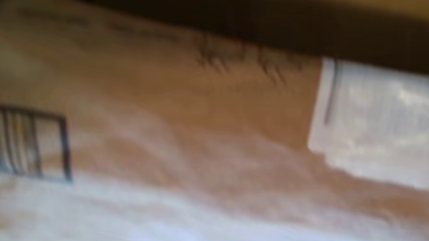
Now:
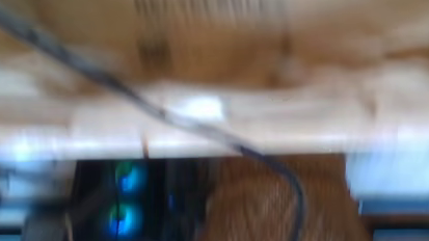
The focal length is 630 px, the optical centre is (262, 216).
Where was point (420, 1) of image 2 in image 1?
out of view
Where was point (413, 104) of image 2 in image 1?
out of view
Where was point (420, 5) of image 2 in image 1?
out of view
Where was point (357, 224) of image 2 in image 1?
out of view
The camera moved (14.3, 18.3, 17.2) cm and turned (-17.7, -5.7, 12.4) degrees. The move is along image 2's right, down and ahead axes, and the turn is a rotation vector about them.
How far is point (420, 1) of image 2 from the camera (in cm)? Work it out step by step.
Match in image 1: out of view, so can't triangulate
Estimated depth ≈ 43.2 cm
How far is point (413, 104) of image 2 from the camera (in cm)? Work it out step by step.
Match in image 1: out of view, so can't triangulate
Estimated depth ≈ 52.5 cm
